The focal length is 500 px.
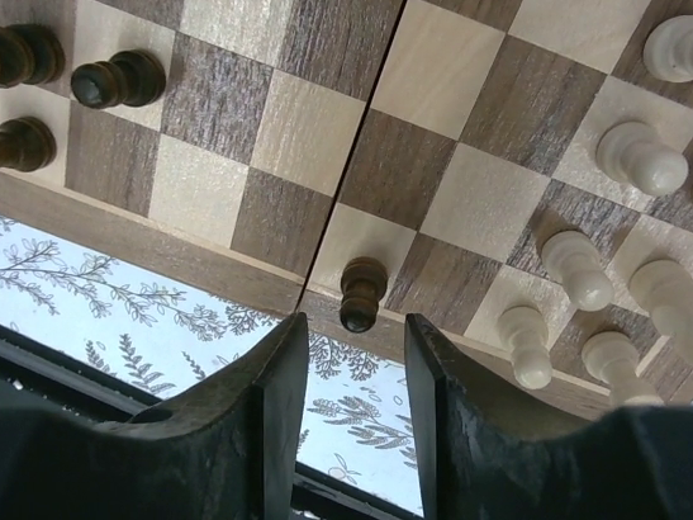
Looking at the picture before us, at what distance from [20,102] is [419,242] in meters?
0.135

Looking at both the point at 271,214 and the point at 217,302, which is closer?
the point at 271,214

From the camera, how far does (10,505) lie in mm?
31

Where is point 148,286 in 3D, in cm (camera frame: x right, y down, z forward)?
(-8.5, 1.1, 21.4)

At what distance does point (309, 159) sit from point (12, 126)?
9.4cm

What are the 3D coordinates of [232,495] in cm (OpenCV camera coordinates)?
(-1.5, 3.2, 6.7)

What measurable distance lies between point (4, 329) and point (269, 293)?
15.1 cm

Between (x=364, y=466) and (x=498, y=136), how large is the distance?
6.86 inches

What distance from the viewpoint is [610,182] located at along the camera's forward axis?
143 millimetres

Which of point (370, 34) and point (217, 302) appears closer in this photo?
point (370, 34)

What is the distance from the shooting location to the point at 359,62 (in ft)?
0.455

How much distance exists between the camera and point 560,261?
0.147 metres

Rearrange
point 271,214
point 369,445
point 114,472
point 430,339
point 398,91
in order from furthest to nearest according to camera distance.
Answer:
point 369,445, point 271,214, point 398,91, point 430,339, point 114,472

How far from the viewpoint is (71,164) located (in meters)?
0.166

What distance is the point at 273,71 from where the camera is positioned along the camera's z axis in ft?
0.470

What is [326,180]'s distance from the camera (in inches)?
6.10

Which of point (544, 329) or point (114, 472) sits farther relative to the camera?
point (544, 329)

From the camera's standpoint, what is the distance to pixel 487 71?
0.443 feet

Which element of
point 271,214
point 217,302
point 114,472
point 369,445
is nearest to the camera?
point 114,472

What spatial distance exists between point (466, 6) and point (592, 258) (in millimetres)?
79

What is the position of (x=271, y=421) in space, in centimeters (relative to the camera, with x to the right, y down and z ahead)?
(-1.4, 3.1, 9.4)

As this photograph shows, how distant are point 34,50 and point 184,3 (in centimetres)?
4.5

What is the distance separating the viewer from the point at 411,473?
0.240 meters
